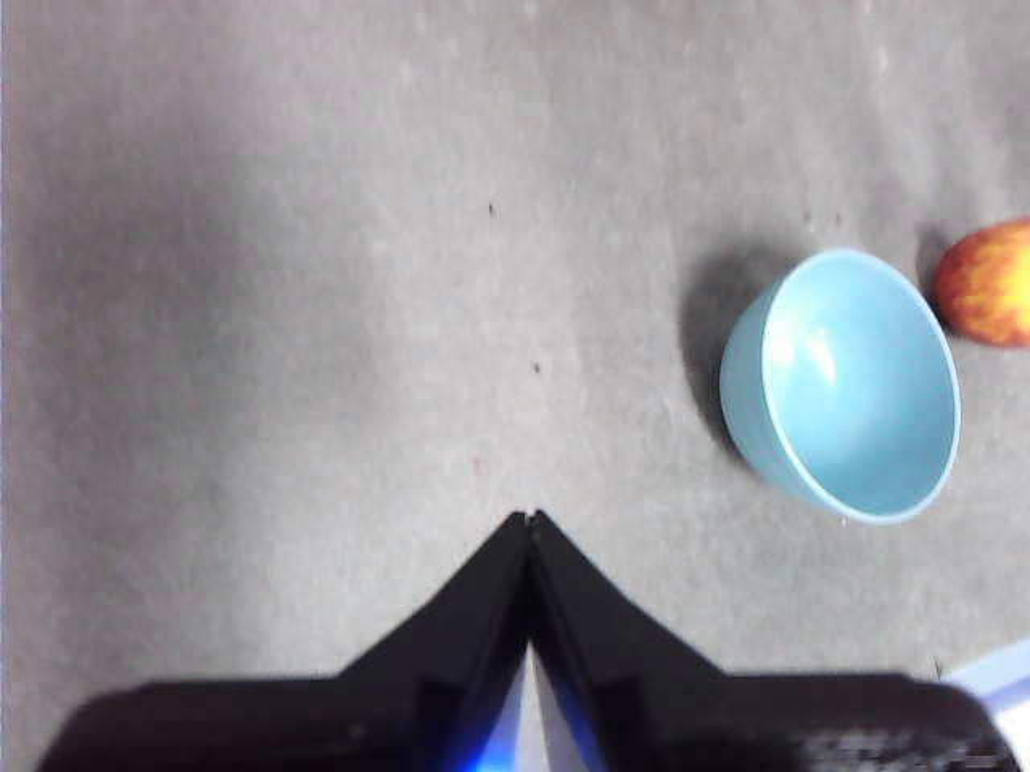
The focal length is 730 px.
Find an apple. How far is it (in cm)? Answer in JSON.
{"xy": [982, 282], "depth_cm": 41.2}
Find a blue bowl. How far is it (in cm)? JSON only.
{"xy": [839, 385], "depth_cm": 37.8}
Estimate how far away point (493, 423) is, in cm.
30.0
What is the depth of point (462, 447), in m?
0.293
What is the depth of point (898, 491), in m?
0.328
